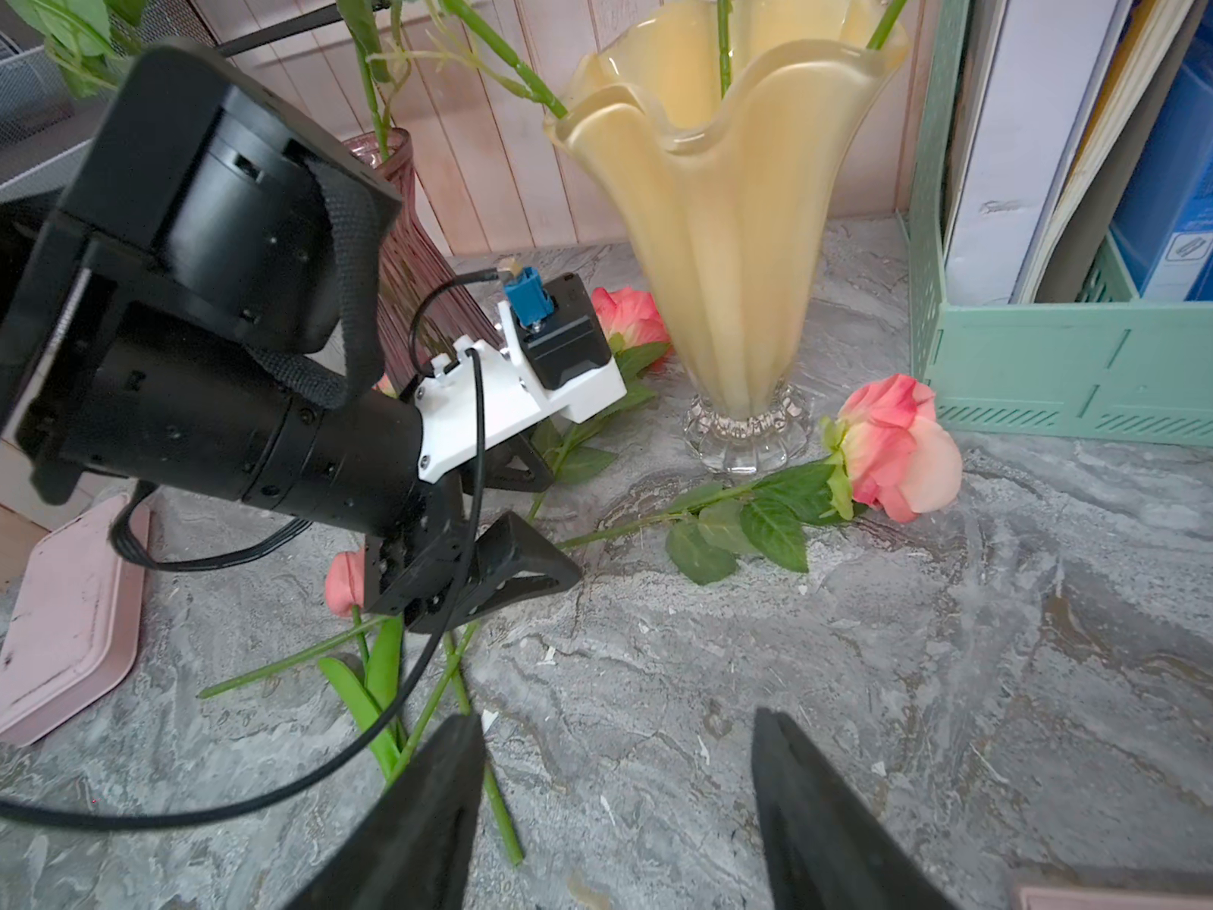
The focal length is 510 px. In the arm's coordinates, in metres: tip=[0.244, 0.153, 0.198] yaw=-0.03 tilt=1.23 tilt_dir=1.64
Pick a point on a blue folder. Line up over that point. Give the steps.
Blue folder: at (1198, 119)
Going straight down, the gripper lands at: (738, 868)
Offset right in the image ≈ 0.244 m
Offset up in the image ≈ 0.214 m
Image right, in the arm's axes = (cos(yaw), sin(yaw)) = (cos(-0.03), sin(-0.03)) = (1.000, -0.030)
Image up, in the arm's axes = (-sin(yaw), cos(yaw)) = (0.030, 1.000)
Move = offset right × image right + offset up × image up = 0.244 × (1.000, -0.030) + 0.214 × (0.030, 1.000) = (0.250, 0.207) m
Target = tip + move = (0.244, 0.153) + (0.250, 0.207) = (0.494, 0.360) m
Length of the move = √(0.250² + 0.207²) = 0.325 m
Lined up before the move (within 0.02 m)? 0.325 ≥ 0.02, so no
